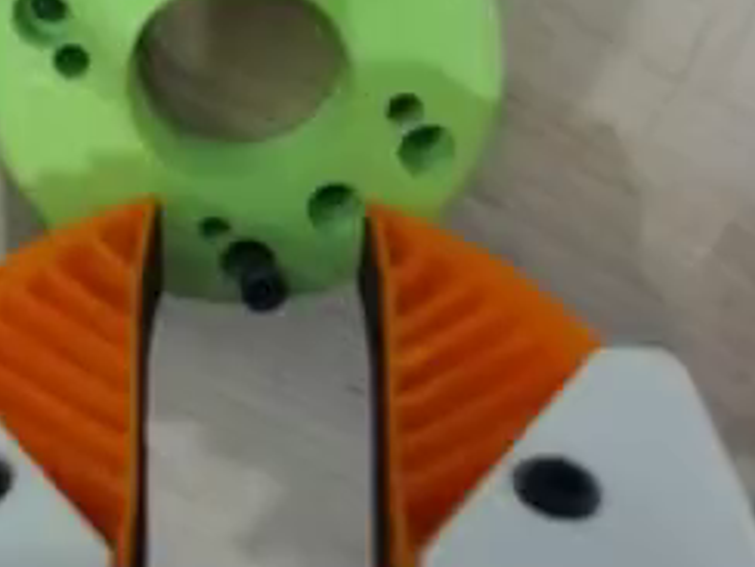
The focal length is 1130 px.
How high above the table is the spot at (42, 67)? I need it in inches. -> 0.9 inches
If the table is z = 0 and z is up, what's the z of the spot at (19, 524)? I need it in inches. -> 5.1 inches
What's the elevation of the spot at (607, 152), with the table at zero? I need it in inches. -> 0.0 inches
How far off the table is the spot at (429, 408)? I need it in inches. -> 4.4 inches
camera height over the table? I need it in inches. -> 7.7 inches
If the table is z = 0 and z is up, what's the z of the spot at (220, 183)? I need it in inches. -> 0.9 inches
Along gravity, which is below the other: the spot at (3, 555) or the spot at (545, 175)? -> the spot at (545, 175)
